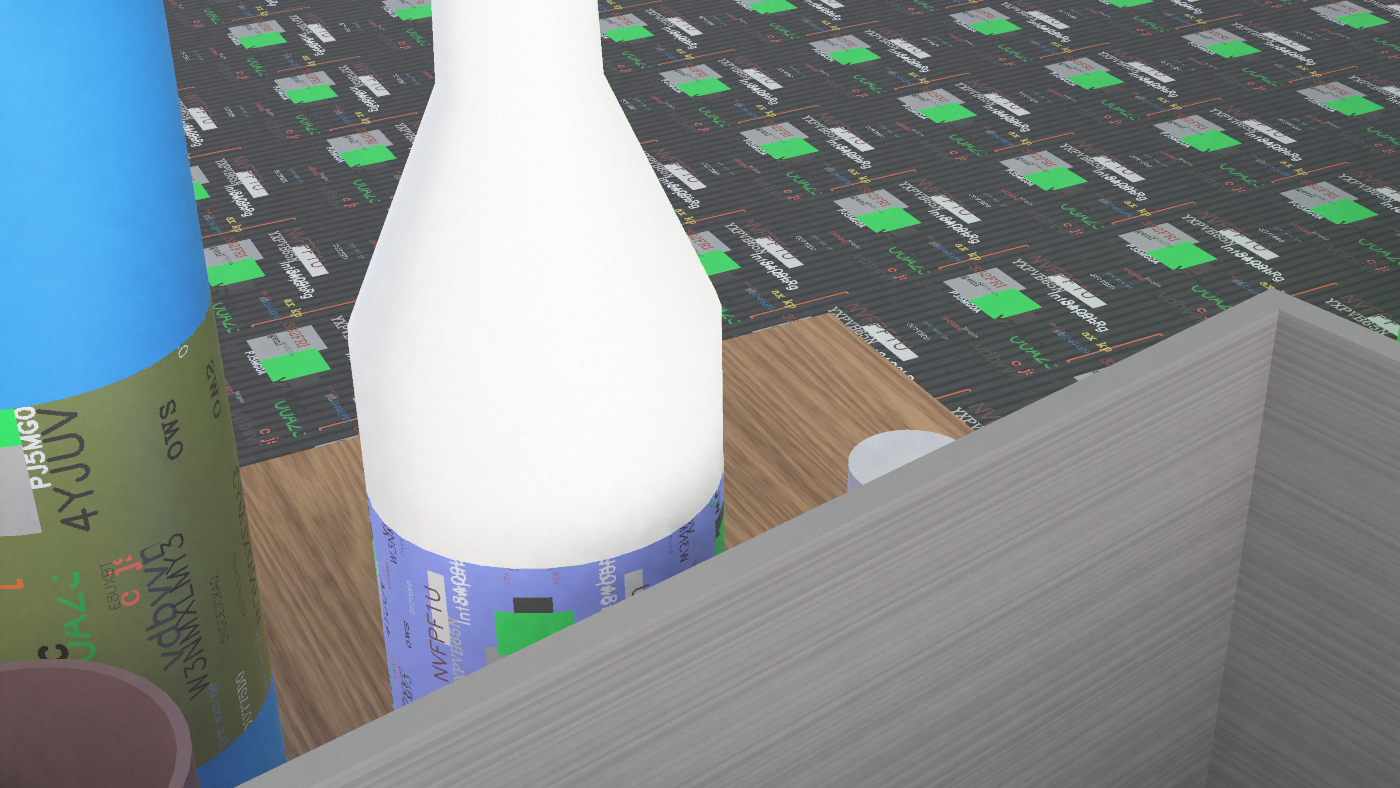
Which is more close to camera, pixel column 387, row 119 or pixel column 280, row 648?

pixel column 280, row 648

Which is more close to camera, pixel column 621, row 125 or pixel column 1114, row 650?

pixel column 621, row 125

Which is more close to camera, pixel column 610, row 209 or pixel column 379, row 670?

pixel column 610, row 209

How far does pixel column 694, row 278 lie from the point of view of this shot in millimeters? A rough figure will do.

~385 millimeters

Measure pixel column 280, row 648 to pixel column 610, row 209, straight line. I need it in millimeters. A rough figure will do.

~288 millimeters

